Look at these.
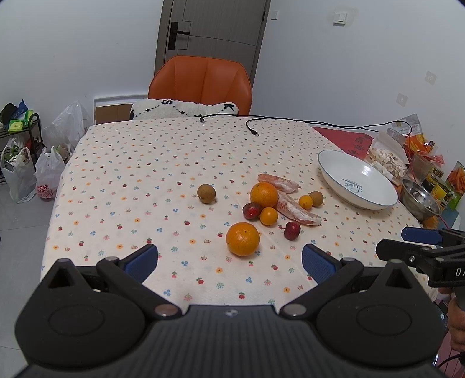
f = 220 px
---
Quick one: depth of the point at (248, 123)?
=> Roughly 64.4 centimetres from the viewpoint.
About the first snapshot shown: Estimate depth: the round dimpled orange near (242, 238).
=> About 24.0 centimetres.
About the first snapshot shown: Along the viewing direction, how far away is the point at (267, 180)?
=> That's 37.3 centimetres.
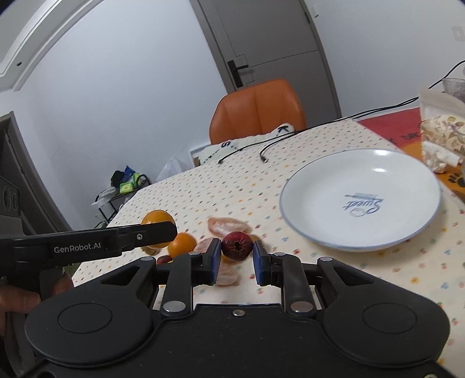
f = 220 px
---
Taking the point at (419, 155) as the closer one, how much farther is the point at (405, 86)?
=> 40.9 centimetres.
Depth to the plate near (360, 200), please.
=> The plate near (360, 200) sits about 25.5 centimetres away.
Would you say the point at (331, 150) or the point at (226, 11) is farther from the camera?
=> The point at (226, 11) is deeper.
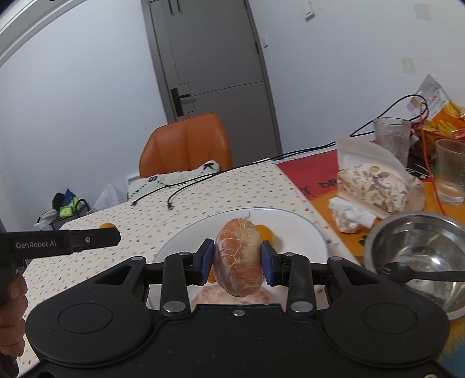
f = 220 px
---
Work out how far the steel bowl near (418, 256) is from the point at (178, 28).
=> approx 193.2 centimetres
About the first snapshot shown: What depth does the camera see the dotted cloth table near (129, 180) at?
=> That's 33.1 centimetres.
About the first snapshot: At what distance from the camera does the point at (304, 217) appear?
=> 30.6 centimetres, roughly.
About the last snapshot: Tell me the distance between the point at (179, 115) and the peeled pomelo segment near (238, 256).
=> Looks like 170.1 centimetres.
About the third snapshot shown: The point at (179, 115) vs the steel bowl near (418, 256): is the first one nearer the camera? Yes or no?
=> no
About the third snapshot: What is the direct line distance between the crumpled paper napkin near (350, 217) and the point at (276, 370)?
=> It comes to 26.6 centimetres.
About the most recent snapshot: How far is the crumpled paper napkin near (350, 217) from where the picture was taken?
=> Close to 26.1 centimetres.
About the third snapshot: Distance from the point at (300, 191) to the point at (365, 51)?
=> Just about 64.6 centimetres.
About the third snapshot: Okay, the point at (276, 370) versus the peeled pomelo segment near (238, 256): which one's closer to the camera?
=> That would be the point at (276, 370).
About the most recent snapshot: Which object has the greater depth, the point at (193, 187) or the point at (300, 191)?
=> It would be the point at (193, 187).
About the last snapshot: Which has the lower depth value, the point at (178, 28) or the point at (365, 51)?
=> It's the point at (365, 51).
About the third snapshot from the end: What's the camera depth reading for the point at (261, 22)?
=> 150.3 centimetres.
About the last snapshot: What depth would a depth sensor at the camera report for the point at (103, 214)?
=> Estimated at 54.2 centimetres.
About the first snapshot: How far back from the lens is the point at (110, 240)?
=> 23.2 centimetres.
